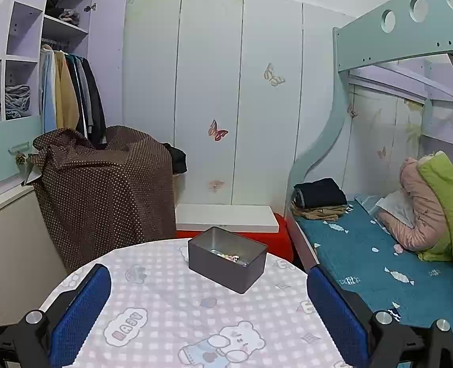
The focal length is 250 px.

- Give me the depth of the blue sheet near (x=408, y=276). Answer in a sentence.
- By my estimate, the blue sheet near (x=408, y=276) is 84.3 cm from the camera.
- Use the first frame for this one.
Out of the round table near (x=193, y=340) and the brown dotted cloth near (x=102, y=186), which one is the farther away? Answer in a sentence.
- For the round table near (x=193, y=340) versus the brown dotted cloth near (x=102, y=186), the deeper object is the brown dotted cloth.
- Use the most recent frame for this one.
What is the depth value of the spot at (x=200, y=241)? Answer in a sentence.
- The camera is separated from the spot at (x=200, y=241) by 52.8 cm.
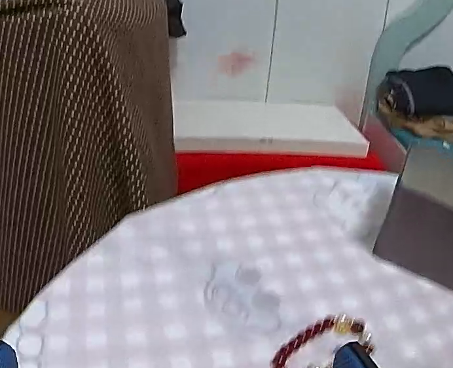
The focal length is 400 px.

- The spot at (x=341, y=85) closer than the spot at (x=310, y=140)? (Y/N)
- N
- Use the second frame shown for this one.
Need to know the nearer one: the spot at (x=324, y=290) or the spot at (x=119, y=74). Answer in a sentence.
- For the spot at (x=324, y=290) versus the spot at (x=119, y=74), closer to the camera is the spot at (x=324, y=290).
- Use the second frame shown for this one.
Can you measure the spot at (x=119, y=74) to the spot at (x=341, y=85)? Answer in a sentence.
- The straight-line distance between the spot at (x=119, y=74) and the spot at (x=341, y=85) is 103.9 cm.
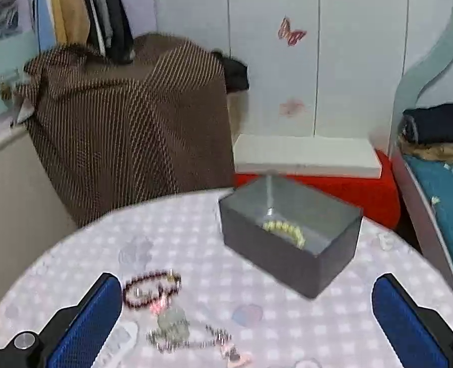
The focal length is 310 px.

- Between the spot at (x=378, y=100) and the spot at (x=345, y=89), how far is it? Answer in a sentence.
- Measured point to point, the spot at (x=345, y=89) and the spot at (x=378, y=100) are 17.2 cm apart.
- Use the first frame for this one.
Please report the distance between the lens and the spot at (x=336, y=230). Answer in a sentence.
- The range from the camera to the spot at (x=336, y=230) is 127.3 cm.
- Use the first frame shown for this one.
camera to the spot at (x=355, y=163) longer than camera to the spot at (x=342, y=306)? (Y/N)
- Y
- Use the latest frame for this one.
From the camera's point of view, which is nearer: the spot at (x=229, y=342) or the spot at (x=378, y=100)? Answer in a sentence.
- From the camera's viewpoint, the closer of the spot at (x=229, y=342) and the spot at (x=378, y=100) is the spot at (x=229, y=342).
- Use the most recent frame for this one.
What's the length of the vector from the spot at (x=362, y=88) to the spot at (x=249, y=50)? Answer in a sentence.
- The spot at (x=362, y=88) and the spot at (x=249, y=50) are 54.4 cm apart.
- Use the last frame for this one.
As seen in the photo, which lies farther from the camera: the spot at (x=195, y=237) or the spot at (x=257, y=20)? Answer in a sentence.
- Of the two, the spot at (x=195, y=237) and the spot at (x=257, y=20), the farther is the spot at (x=257, y=20).
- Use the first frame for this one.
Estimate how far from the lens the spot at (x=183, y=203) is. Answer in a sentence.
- The estimated depth of the spot at (x=183, y=203) from the camera is 165.4 cm.
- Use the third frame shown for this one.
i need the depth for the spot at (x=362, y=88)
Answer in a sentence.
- The camera is separated from the spot at (x=362, y=88) by 127.7 cm.
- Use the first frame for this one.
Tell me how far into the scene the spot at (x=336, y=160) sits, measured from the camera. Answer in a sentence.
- The spot at (x=336, y=160) lies at roughly 159.5 cm from the camera.
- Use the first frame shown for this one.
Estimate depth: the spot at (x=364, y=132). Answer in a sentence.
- The spot at (x=364, y=132) sits 153.4 cm from the camera.
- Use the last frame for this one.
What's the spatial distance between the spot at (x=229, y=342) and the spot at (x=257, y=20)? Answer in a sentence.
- The Euclidean distance from the spot at (x=229, y=342) to the spot at (x=257, y=20) measures 131.0 cm.
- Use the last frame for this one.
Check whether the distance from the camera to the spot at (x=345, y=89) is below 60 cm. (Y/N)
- N
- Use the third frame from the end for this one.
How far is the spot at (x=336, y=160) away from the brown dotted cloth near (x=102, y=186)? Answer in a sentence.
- A string stretched from the spot at (x=336, y=160) to the brown dotted cloth near (x=102, y=186) would measure 146.2 cm.
